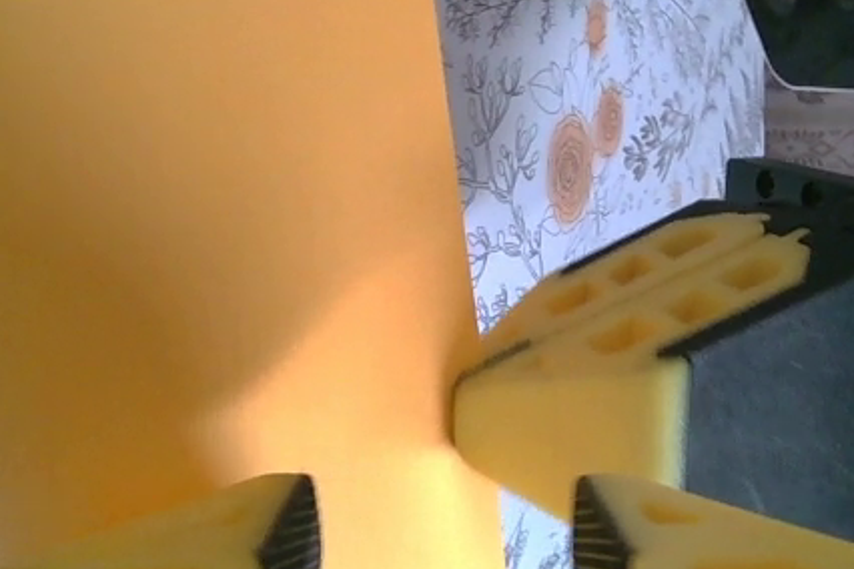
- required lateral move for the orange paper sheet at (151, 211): left
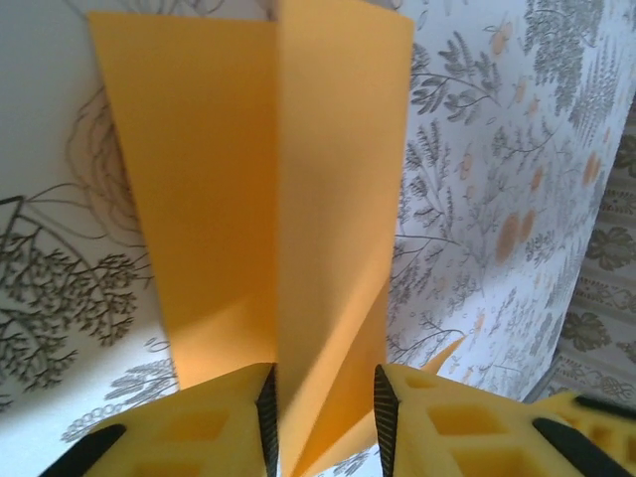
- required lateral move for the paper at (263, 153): left
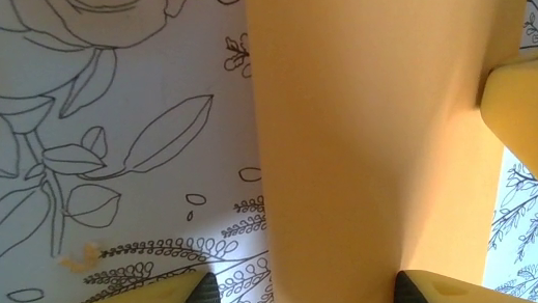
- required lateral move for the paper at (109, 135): left
